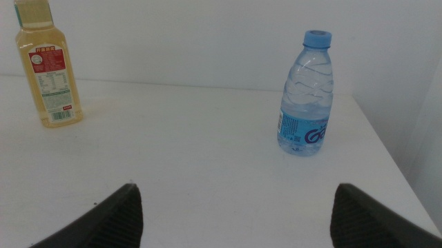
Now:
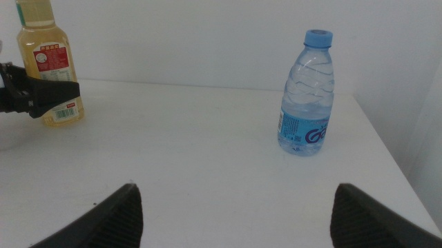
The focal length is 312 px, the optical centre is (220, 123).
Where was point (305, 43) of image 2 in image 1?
[304, 44]
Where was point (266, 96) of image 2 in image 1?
[265, 96]
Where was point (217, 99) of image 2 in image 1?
[217, 100]
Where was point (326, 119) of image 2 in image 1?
[325, 119]
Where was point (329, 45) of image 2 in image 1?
[328, 46]
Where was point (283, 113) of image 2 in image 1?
[282, 113]
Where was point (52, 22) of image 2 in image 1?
[50, 23]
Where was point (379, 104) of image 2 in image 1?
[378, 104]
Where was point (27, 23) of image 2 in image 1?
[24, 25]
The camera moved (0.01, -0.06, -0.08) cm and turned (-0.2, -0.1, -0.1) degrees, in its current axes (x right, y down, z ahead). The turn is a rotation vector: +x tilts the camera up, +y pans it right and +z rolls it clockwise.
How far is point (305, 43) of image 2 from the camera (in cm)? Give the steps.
Same point in image 1: (304, 44)
Lens distortion: small
Without the rotation = (304, 44) rotated by (0.2, 0.1, 0.1) degrees = (305, 43)
Disparity in x = 305 − 305 = 0 px, too small to triangulate
Estimated depth ≈ 37.3 cm
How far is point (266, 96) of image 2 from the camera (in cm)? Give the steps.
Same point in image 1: (265, 96)
Lens distortion: small
Without the rotation = (265, 96) rotated by (0.2, 0.1, 0.1) degrees = (266, 95)
Disparity in y = 95 − 96 = -1 px, too small to triangulate
Estimated depth ≈ 60.9 cm
